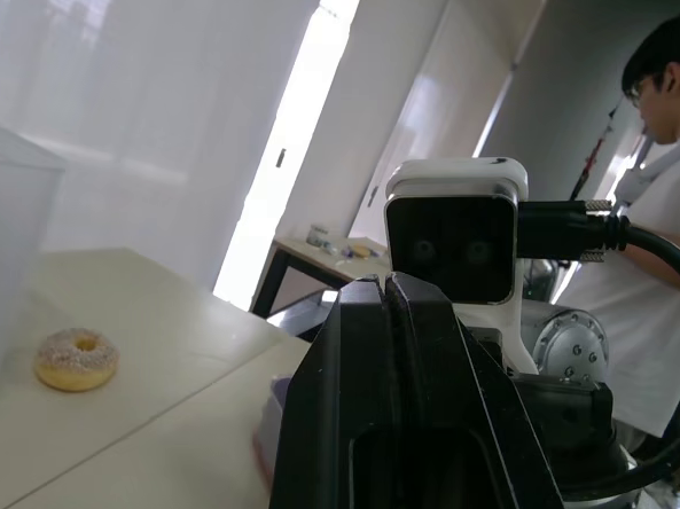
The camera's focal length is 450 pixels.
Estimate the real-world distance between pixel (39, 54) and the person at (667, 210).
Around 1.167 m, point to point.
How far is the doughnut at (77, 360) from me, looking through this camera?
Looks like 0.440 m.
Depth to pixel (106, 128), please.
About 0.874 m.
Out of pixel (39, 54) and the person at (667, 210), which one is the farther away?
It's the person at (667, 210).
